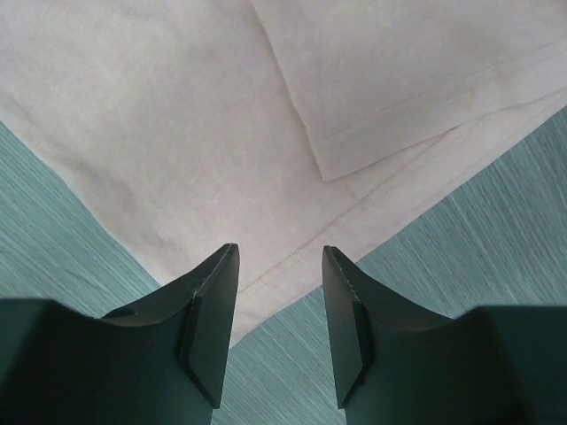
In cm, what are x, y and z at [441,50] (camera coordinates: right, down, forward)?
(8.7, -9.0, 19.1)

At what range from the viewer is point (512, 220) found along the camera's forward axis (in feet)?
0.739

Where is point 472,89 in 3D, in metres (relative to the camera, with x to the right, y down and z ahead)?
(0.108, -0.070, 0.198)

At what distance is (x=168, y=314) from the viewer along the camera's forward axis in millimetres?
72

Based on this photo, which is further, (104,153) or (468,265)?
(468,265)

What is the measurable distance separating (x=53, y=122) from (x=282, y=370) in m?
0.224

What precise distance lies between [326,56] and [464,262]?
16.2 cm

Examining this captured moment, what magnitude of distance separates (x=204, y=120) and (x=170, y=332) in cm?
15.7

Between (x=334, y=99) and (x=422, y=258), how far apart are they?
0.120m

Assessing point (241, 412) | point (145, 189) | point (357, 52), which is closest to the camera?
point (357, 52)

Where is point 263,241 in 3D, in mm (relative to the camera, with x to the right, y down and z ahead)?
(-14, 19, 225)

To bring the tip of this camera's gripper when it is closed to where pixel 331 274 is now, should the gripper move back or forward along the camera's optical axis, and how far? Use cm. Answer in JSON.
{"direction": "back", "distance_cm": 3.0}

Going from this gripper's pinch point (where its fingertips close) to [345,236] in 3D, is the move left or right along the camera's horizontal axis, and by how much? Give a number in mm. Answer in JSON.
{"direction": "right", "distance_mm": 42}

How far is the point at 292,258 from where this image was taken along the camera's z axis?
0.750 ft

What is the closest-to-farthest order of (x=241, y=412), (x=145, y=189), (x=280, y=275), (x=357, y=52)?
(x=357, y=52)
(x=145, y=189)
(x=280, y=275)
(x=241, y=412)

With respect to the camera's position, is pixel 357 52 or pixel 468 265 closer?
pixel 357 52

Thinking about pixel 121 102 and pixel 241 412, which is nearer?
pixel 121 102

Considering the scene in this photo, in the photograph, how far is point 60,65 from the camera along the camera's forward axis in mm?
188

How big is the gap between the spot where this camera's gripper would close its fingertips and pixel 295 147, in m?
0.080

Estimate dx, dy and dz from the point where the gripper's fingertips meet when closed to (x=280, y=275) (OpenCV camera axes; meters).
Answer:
(0.000, 0.025, 0.083)

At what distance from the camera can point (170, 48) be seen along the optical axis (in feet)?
0.613

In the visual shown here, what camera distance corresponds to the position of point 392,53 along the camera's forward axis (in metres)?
0.190

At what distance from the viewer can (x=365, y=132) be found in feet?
0.668

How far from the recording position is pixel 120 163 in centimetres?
20.6

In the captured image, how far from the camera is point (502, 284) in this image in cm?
24.1

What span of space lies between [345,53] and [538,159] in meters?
0.138

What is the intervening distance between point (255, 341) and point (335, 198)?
0.120 meters
